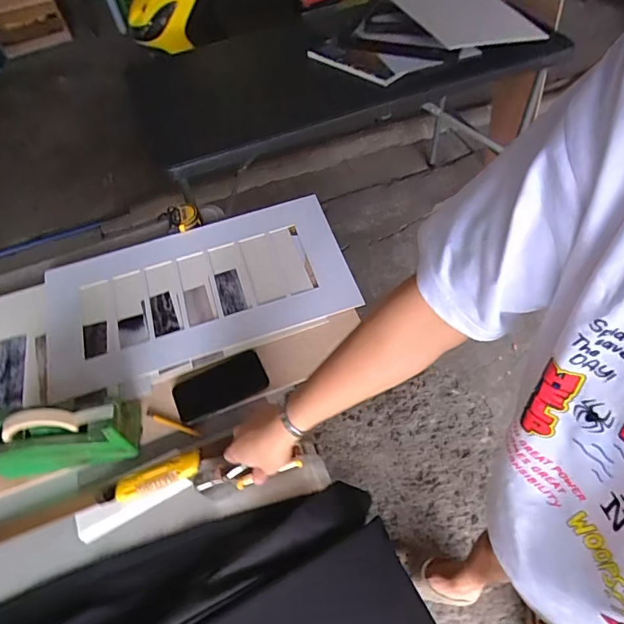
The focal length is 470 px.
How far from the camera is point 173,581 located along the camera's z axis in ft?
1.984

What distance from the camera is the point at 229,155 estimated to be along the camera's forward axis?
3.811ft

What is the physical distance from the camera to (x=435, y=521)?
1.286 metres

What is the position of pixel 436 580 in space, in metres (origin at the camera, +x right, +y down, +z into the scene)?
(0.300, 0.648, 1.126)

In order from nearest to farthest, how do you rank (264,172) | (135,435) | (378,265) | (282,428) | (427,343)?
(427,343), (282,428), (135,435), (378,265), (264,172)

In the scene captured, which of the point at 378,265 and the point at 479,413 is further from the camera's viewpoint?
the point at 378,265

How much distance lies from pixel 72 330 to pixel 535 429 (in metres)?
0.782

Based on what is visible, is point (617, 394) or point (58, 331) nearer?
point (617, 394)

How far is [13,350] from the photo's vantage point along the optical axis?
84.7 centimetres

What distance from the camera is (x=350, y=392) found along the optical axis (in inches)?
19.77

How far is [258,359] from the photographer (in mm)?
788

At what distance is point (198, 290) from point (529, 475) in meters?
0.649

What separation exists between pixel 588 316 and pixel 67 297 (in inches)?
34.80

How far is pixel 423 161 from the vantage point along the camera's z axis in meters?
2.240

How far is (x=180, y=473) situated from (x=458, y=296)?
0.490 meters

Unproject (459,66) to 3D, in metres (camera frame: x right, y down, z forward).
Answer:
(0.397, -0.663, 1.258)

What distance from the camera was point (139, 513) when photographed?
667 millimetres

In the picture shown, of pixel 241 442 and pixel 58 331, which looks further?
pixel 58 331

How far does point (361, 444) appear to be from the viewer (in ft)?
4.695

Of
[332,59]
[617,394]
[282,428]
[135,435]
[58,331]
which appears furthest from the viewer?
[332,59]

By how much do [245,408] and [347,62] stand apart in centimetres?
104.9

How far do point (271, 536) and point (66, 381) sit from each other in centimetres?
45.6

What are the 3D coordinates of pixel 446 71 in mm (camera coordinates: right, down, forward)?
(363, -648, 1257)
